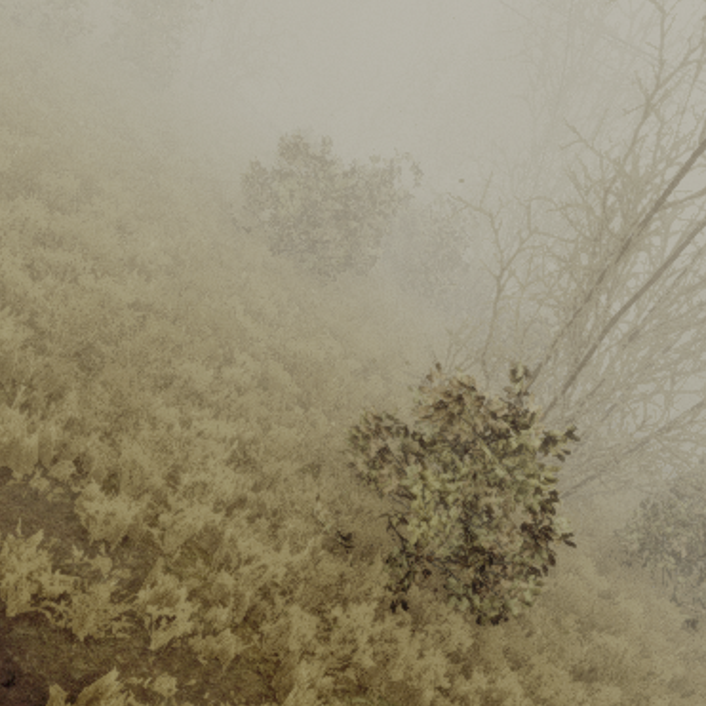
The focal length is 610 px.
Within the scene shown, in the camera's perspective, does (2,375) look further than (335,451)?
No

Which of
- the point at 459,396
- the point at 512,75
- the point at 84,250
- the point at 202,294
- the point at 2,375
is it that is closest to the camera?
the point at 459,396

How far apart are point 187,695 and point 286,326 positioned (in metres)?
7.85

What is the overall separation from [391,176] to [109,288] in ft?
31.4

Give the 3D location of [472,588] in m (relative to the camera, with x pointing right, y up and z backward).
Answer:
(1.13, -2.22, -5.37)

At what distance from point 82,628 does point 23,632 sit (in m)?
0.33

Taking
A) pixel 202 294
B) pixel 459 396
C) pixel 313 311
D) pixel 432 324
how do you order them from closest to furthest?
pixel 459 396, pixel 202 294, pixel 313 311, pixel 432 324

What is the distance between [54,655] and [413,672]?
2.62 meters

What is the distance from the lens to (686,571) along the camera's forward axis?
38.3 ft

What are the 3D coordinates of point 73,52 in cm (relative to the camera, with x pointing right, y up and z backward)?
(-745, 801, -1955)

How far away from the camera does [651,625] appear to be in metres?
9.08

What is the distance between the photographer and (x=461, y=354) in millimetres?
18943

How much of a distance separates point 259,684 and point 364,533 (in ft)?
6.41

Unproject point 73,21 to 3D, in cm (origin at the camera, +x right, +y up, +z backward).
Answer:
(-756, 898, -2002)

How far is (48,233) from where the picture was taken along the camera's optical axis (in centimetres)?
869

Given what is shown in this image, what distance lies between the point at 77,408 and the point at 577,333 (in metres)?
6.05

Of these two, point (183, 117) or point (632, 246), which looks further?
point (183, 117)

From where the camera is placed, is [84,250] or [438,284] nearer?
[84,250]

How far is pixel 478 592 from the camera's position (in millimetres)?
6211

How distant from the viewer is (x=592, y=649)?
23.6ft

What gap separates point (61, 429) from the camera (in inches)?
218

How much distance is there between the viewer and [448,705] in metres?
4.86
